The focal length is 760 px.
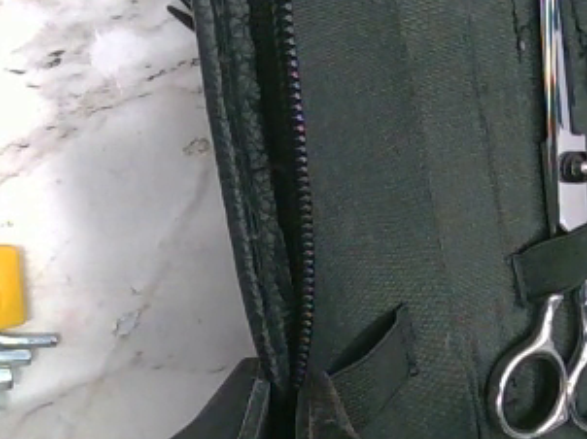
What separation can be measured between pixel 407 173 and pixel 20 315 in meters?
0.096

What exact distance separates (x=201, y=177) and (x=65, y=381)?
2.20 inches

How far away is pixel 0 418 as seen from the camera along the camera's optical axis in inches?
6.52

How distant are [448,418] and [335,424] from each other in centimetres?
10.3

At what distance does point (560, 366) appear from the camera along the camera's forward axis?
0.211 m

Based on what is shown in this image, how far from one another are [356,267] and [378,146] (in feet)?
0.097

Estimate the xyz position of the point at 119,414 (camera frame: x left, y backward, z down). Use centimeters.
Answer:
(4.1, -17.6, 4.6)

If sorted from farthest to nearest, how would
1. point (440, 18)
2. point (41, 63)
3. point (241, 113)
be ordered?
point (440, 18)
point (41, 63)
point (241, 113)

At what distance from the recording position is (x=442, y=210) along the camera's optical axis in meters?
0.196

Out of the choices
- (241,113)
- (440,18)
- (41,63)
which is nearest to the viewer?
(241,113)

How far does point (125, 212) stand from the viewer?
17.3cm

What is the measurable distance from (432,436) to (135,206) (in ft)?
0.324

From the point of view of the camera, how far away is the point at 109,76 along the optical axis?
169mm

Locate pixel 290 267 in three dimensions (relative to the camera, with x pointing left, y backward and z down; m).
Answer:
(0.000, -0.136, 0.009)

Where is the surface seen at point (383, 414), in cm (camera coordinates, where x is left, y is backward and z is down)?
(-2.3, -19.1, 5.0)

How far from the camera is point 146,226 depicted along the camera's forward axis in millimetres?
175

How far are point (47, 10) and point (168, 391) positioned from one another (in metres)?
0.088

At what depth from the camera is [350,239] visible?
0.184 metres

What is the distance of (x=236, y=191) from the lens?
135 mm

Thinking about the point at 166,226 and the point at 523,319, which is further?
the point at 523,319

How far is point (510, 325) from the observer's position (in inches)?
8.18

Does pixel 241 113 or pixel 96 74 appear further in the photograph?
pixel 96 74

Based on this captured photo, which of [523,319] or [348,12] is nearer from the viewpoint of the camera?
[348,12]
